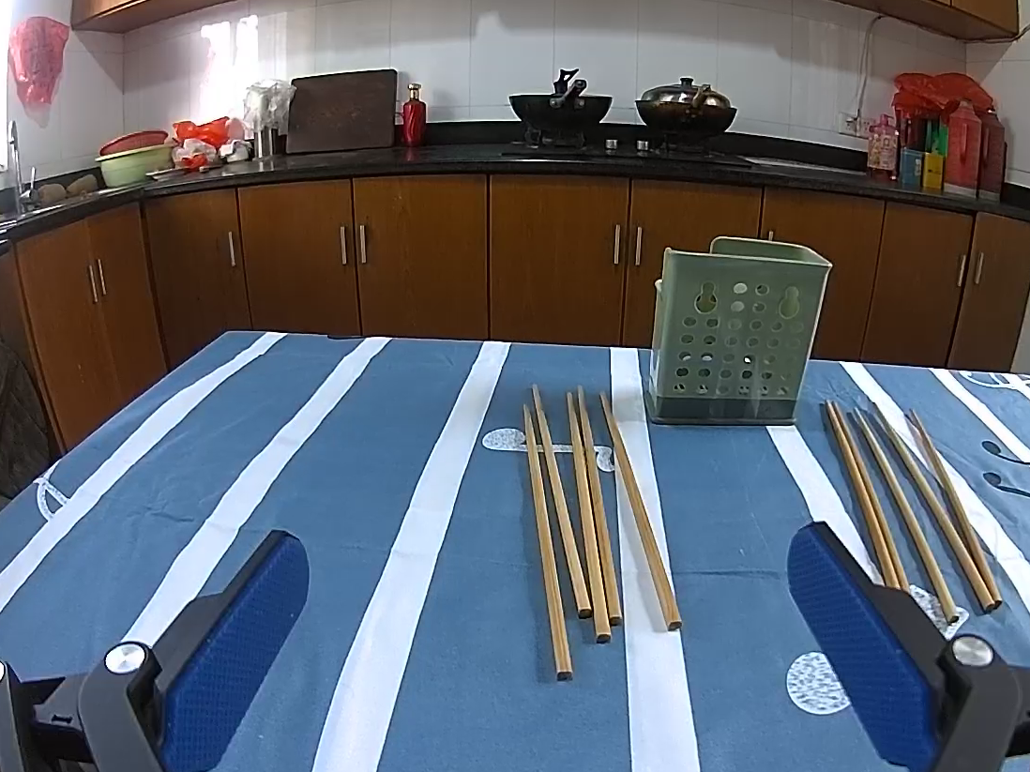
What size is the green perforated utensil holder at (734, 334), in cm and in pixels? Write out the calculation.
Actual size: about 16.0 cm
Edge pixels: (720, 424), (750, 238)
Apparent size = sqrt((750 - 720)^2 + (424 - 238)^2) = 188 px
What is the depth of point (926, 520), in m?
0.339
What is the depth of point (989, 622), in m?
0.244
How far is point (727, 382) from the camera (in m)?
0.457
